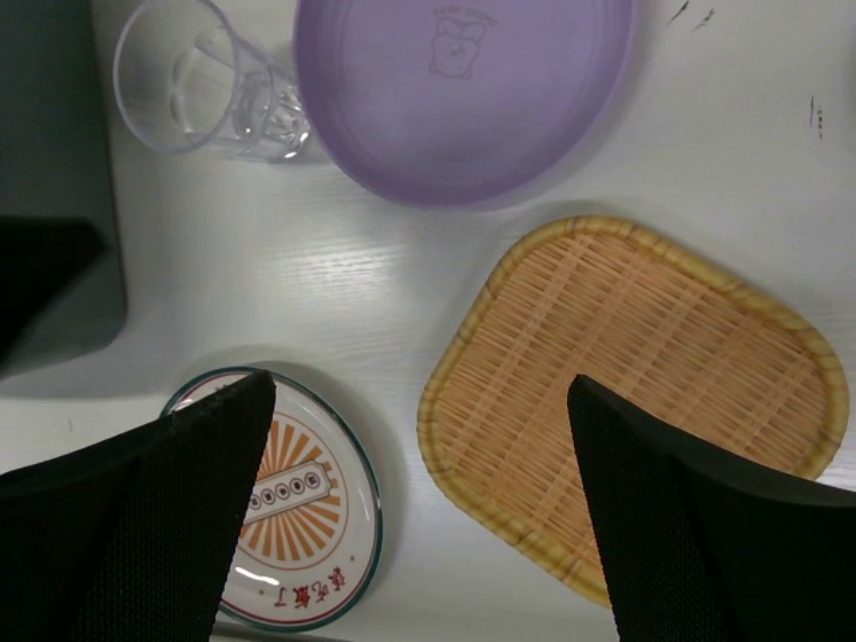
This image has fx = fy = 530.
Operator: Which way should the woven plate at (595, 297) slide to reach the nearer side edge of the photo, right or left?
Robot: Right.
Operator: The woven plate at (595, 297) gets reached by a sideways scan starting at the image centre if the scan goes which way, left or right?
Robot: Right.
